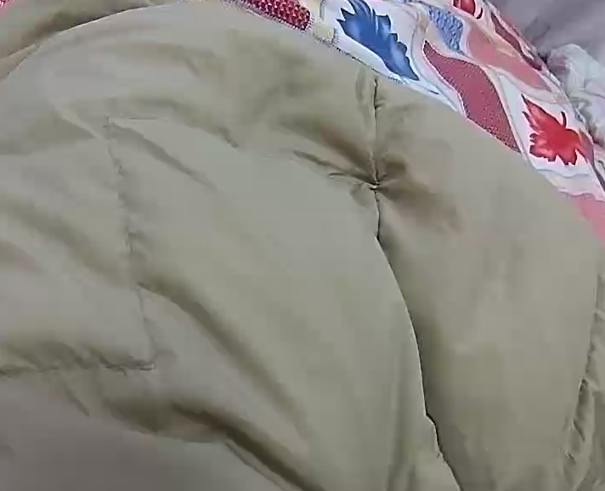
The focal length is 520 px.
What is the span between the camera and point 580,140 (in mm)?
658

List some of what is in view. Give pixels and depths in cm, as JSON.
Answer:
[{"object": "khaki padded jacket", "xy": [241, 307], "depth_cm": 8.6}]

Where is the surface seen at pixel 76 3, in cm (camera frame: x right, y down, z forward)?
(-6.0, -7.5, 13.3)

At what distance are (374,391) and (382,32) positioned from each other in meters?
0.47

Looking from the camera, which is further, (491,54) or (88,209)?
(491,54)

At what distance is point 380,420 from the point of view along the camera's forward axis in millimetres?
96

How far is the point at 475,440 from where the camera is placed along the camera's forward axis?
0.350 feet

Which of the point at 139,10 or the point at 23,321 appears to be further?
the point at 139,10

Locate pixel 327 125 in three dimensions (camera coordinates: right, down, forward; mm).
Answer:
(7, -29, 124)

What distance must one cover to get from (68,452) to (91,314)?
2.3 centimetres

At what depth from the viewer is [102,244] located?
0.09 meters

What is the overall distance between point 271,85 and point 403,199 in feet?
0.13

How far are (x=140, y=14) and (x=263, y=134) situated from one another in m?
0.05

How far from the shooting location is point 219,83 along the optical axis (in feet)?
0.38

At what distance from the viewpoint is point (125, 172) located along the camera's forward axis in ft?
0.31

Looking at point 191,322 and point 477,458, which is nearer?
point 191,322

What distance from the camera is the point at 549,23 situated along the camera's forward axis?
1.05 meters

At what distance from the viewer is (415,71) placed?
0.51 meters
